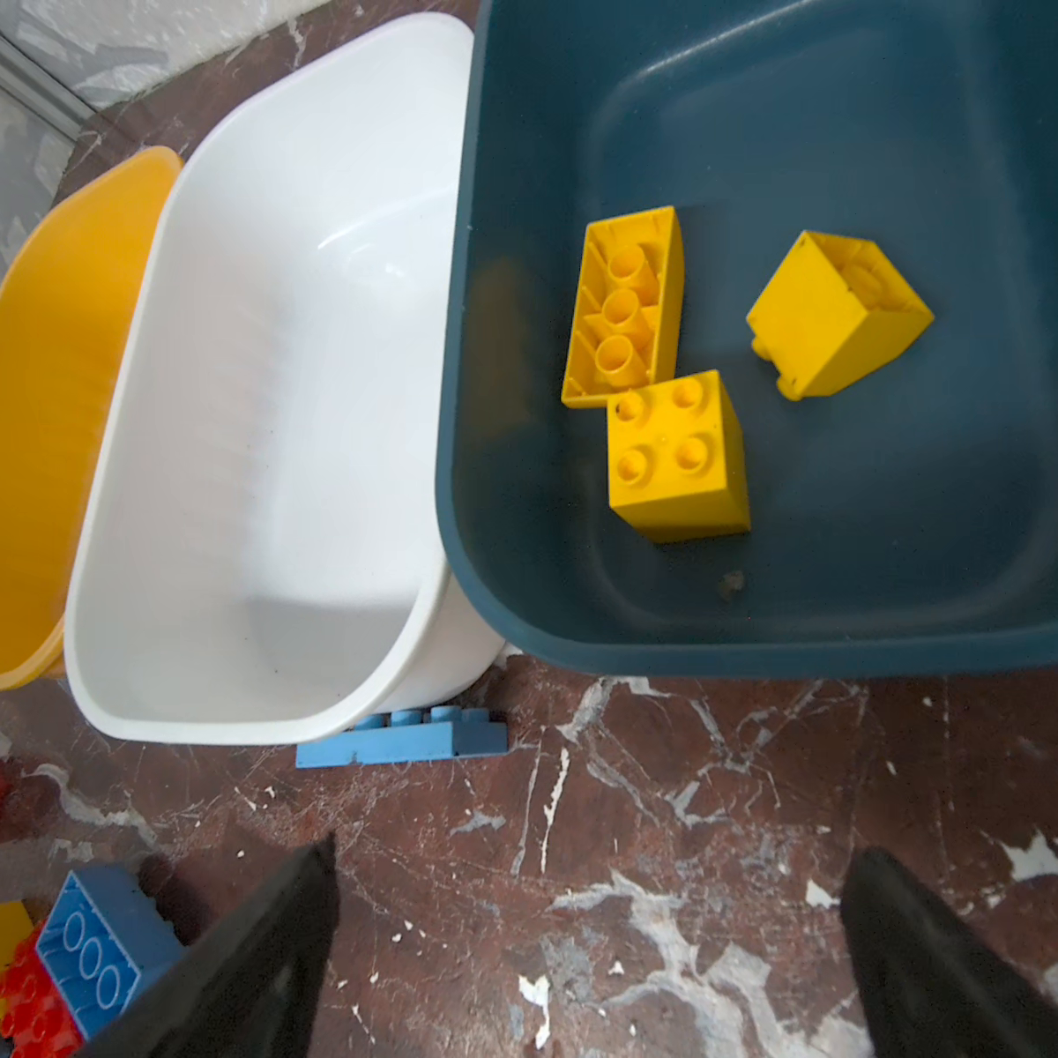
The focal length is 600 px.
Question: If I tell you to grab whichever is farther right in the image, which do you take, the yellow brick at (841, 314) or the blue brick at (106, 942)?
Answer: The yellow brick

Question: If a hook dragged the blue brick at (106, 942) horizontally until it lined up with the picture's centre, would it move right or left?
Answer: Right

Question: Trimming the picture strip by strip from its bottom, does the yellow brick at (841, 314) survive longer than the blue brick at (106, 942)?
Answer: Yes

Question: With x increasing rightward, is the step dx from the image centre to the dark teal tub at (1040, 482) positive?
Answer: Yes

